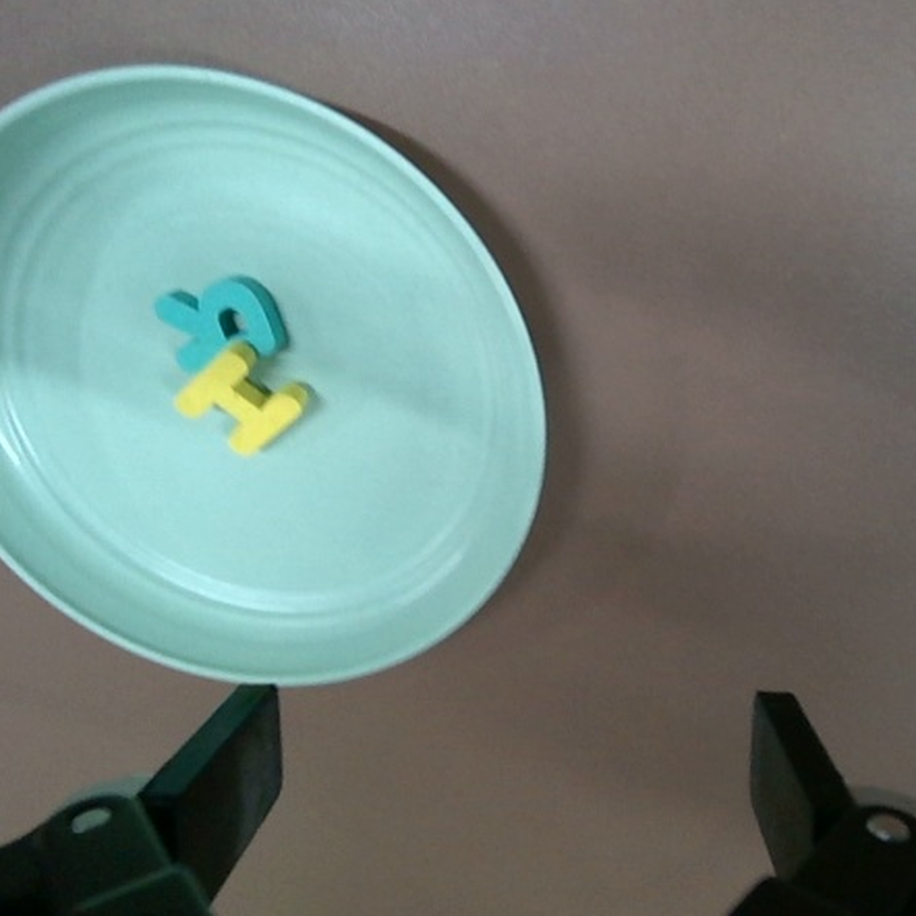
Which of the teal letter at (220, 316) and the mint plate at (417, 544) sits nearer to my fingertips?
Answer: mint plate
how much do we translate the arm in the plane at right angles to the fingers to target the yellow letter at (241, 398)
I need it in centimeters. Digits only. Use signs: + is right and down.
Answer: [-9.4, -6.3]
The yellow letter at (241, 398): how far in front of the fingers, along the direction the hand points in centimeters? Digits only.
Answer: 9.7
